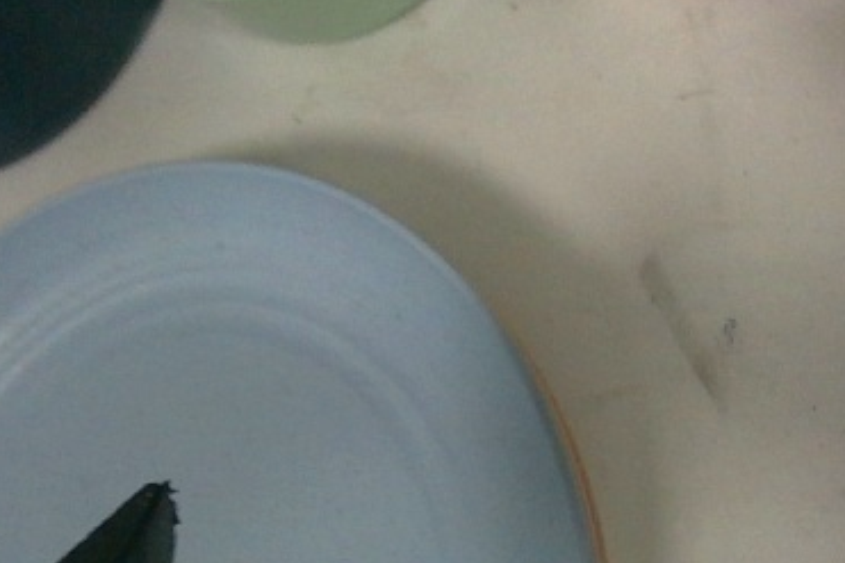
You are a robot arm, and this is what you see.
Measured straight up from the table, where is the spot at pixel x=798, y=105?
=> around 0 mm
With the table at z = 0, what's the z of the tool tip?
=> around 125 mm
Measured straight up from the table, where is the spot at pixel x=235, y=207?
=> around 28 mm
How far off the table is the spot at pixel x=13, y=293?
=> around 26 mm
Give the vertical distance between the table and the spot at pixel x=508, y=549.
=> around 17 mm
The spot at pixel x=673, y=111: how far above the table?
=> around 0 mm
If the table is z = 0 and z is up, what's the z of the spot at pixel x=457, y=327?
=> around 32 mm
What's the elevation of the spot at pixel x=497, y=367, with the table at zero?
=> around 35 mm
